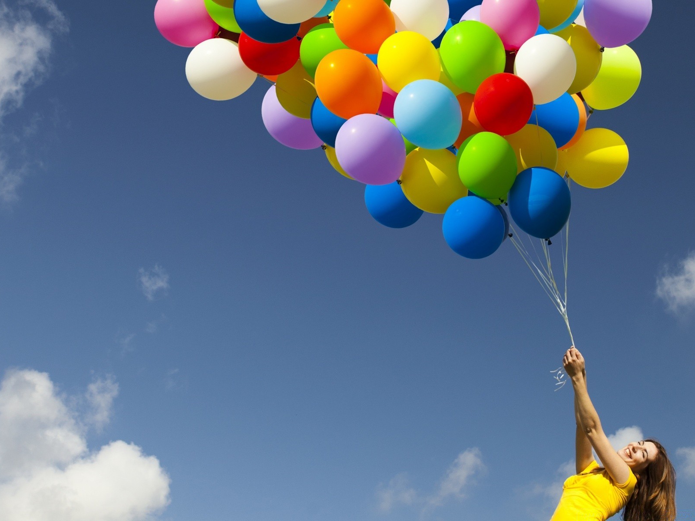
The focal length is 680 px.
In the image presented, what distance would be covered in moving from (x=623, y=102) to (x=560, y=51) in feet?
4.38

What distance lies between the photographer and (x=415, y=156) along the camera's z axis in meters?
5.46

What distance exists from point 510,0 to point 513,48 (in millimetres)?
381

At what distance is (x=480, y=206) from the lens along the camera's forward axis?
5.14 meters

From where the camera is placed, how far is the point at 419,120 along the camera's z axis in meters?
4.93

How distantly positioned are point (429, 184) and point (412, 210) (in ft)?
1.85

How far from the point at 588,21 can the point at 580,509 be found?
12.3 feet

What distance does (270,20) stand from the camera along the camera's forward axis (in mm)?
5269

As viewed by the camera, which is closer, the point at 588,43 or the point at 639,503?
the point at 639,503

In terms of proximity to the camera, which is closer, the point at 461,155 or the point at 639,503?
the point at 639,503

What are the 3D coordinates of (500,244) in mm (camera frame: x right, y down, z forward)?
(1206, -129, 5393)

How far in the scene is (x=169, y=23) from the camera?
19.5ft

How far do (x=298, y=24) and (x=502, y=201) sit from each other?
7.04ft

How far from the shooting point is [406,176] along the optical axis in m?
5.46

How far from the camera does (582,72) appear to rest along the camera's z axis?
17.9 ft

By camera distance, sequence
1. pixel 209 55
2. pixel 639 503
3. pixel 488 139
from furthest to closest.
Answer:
pixel 209 55 → pixel 488 139 → pixel 639 503

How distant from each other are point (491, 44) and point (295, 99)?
178cm

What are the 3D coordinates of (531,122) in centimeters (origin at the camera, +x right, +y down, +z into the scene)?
(145, -108, 537)

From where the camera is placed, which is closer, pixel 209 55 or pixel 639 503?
pixel 639 503

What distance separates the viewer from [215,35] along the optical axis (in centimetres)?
612

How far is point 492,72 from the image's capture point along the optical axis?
200 inches

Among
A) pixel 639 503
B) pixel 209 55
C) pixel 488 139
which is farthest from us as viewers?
pixel 209 55

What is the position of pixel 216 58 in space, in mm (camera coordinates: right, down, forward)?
(-1138, -1748, 5854)
